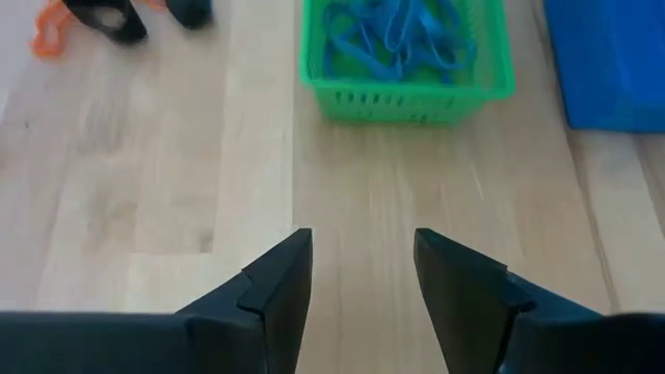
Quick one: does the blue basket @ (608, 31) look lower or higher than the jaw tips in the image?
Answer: higher
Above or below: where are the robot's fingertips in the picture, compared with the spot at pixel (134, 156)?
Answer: below
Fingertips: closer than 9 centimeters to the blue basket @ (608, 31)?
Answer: no
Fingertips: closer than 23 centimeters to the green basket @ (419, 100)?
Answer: yes
